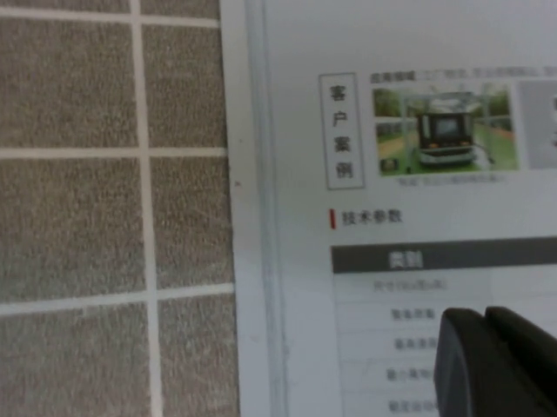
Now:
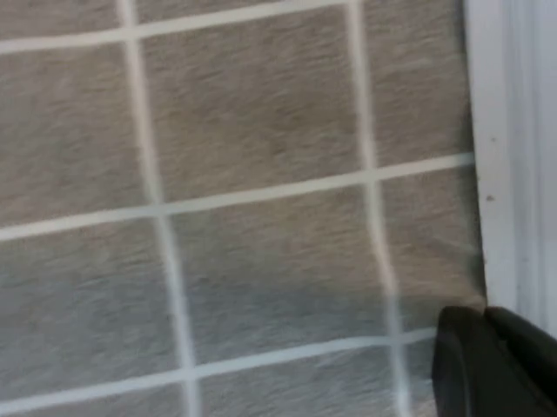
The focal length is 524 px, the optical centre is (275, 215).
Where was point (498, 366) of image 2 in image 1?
on the gripper
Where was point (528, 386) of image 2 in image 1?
on the gripper
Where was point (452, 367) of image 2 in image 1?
on the gripper
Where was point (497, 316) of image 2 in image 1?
on the gripper
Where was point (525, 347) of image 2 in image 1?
on the gripper
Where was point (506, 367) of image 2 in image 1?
on the gripper
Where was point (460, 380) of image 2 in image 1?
on the gripper
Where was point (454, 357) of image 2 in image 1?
on the gripper
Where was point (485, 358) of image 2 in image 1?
on the gripper
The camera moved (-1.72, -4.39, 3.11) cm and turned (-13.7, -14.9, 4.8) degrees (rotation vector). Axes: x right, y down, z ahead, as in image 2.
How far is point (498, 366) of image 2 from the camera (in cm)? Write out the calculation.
Match in image 1: it moves with the camera, so can't triangulate
Estimated depth: about 8.6 cm
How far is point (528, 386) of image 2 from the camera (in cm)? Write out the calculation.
Match in image 1: it moves with the camera, so can't triangulate
Estimated depth: about 8.0 cm
